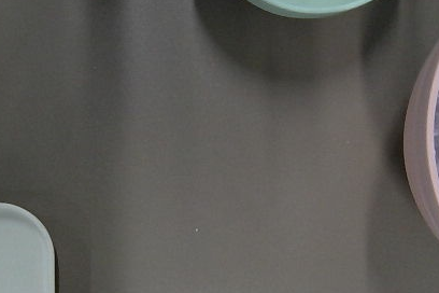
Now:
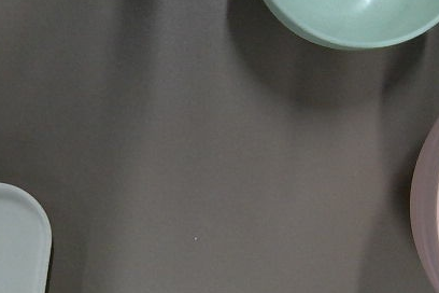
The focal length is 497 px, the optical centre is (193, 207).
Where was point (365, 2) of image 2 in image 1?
out of view
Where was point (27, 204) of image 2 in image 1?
[25, 220]
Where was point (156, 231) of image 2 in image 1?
[156, 227]
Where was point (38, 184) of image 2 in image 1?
[32, 199]
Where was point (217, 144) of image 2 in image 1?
[204, 133]
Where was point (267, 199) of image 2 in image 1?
[262, 180]
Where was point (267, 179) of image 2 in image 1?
[258, 160]
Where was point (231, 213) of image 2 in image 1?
[228, 199]
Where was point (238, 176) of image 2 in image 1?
[229, 161]
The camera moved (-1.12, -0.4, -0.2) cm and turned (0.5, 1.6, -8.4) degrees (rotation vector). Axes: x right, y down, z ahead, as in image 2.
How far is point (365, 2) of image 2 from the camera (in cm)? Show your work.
In image 1: out of view, so can't triangulate
Estimated depth ~ 32.7 cm
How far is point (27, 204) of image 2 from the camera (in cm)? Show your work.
In image 1: (25, 220)
Lens distortion: small
With the camera's turn undone = (25, 220) rotated by (-0.5, -1.6, 8.4) degrees = (9, 199)
Parallax in x = 9 - 27 = -18 px
Pixels from centre = 9 - 193 = -184 px
Depth = (focal length * move right - pixels from centre * move ahead) / parallax = (497 * (-1.12) - (-184) * (-0.2)) / (-18) = (-556.64 - 36.8) / (-18) = -593.44 / (-18) = 33.0 cm
